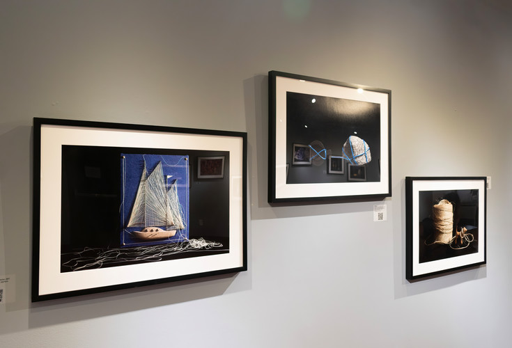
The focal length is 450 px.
The framed photograph @ (134, 206) sits 140 centimeters from the camera.
Looking through the camera, the spot at (4, 172) is about 127 centimeters away.
In terms of distance to the camera, between the spot at (374, 21) and the spot at (221, 147) the larger belongs to the spot at (374, 21).
The depth of the spot at (41, 172) is 128 centimeters.
The 3D distance between the framed photograph @ (134, 206) and the spot at (221, 147) comes to 35 centimeters.
The segment joining the spot at (41, 172) and the spot at (374, 21) has a length of 145 centimeters.
